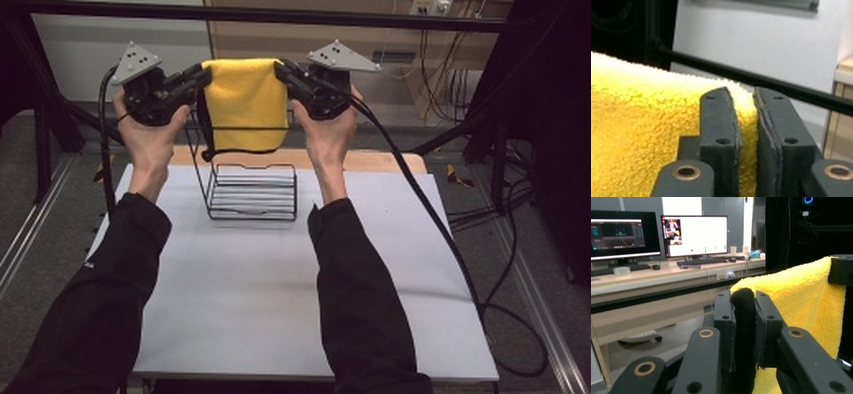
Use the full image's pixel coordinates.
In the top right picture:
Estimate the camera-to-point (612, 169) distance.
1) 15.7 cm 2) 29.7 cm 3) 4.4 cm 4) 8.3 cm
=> 1
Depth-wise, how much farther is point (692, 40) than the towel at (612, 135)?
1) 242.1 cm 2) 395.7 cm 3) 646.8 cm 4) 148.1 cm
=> 4
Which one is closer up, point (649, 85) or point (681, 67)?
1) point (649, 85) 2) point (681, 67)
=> 1
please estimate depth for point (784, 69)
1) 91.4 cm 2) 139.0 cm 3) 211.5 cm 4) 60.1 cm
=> 2
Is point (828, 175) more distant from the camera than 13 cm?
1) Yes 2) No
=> 2
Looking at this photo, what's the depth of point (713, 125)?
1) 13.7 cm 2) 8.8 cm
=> 2
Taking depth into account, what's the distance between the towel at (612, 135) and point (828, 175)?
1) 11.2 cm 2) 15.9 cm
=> 1
